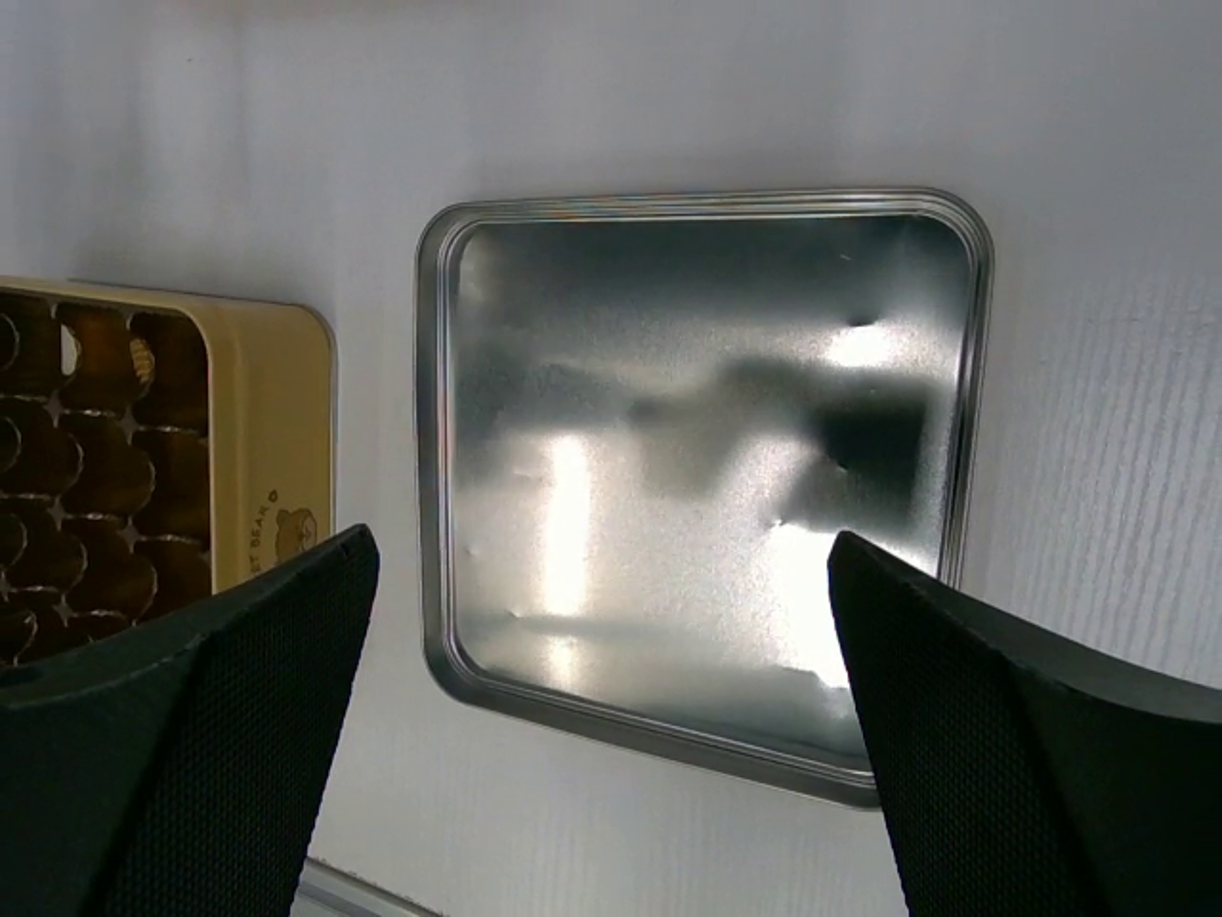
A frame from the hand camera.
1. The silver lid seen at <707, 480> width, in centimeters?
19.3
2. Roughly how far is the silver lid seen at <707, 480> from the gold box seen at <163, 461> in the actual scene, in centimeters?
20.6
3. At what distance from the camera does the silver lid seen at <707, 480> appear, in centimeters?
24.7
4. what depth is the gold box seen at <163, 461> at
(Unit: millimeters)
283
